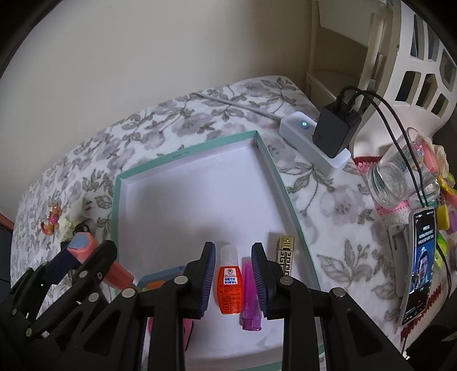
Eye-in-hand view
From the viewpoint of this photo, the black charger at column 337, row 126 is 16 centimeters away.
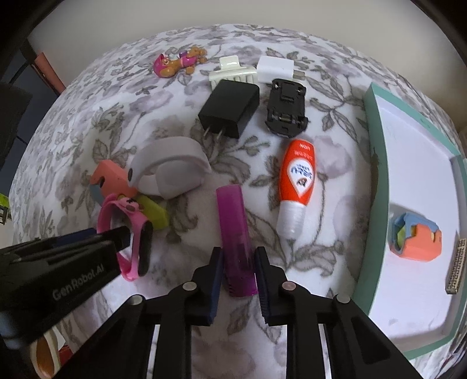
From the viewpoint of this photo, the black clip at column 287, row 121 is 13 centimeters away.
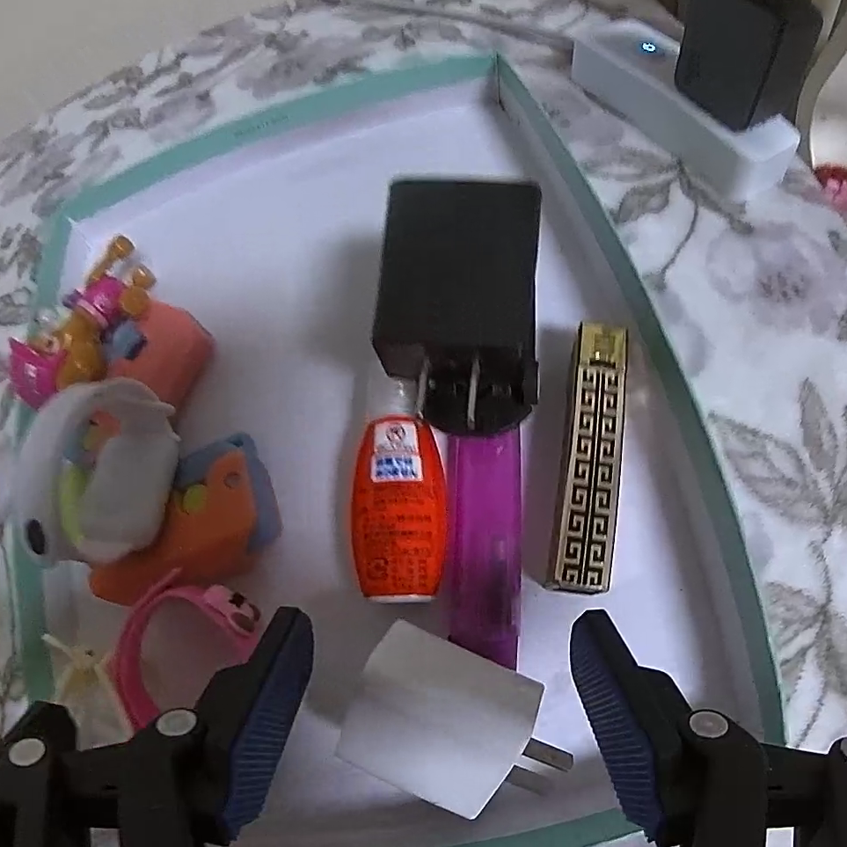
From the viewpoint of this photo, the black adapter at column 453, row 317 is 12 centimeters away.
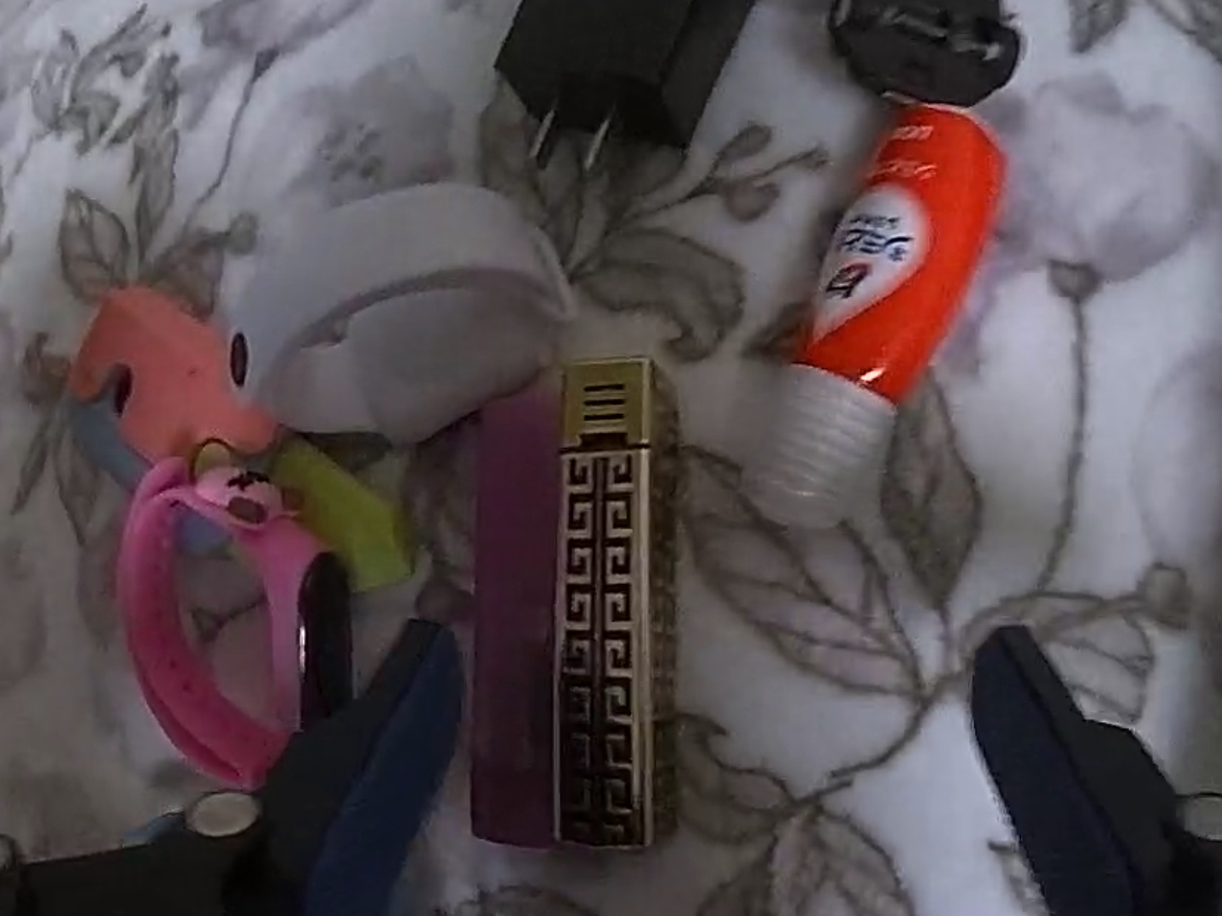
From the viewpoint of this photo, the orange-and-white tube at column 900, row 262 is 14 centimeters away.
